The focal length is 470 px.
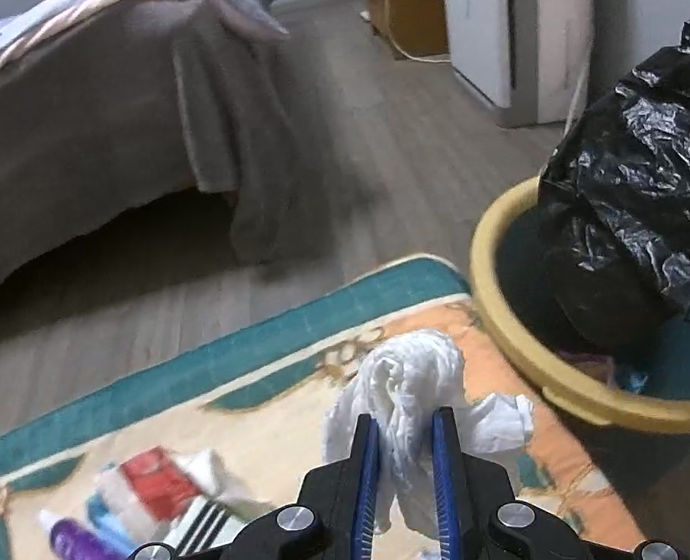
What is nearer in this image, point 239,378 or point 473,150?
point 239,378

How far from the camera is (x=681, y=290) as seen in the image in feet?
0.52

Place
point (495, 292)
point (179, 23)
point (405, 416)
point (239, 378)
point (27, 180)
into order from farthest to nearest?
point (27, 180) → point (179, 23) → point (239, 378) → point (495, 292) → point (405, 416)

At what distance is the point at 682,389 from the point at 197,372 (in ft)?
1.53

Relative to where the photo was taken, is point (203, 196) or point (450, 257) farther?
point (203, 196)

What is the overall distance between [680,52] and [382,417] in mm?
197

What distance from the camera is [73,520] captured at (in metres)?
0.24

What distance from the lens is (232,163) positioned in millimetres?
715

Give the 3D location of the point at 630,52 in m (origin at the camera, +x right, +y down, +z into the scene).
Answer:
(0.603, -0.517, 0.804)

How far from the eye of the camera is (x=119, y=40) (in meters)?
0.60

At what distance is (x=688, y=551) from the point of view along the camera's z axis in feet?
1.07

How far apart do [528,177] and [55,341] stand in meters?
0.97

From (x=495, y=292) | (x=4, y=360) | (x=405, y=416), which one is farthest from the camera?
(x=4, y=360)

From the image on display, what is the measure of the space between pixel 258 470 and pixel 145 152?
59.6 centimetres

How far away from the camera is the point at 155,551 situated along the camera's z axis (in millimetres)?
64

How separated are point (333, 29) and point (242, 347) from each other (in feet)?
6.95

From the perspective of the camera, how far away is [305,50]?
1.82 metres

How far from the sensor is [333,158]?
1.03 metres

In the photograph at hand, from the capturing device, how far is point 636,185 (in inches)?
6.94

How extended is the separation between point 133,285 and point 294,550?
876 millimetres

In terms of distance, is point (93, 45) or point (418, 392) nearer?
point (418, 392)

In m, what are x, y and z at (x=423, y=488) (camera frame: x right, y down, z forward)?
(0.019, 0.052, 0.108)

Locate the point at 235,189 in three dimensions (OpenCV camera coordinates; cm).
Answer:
(-17.7, -14.5, 73.2)
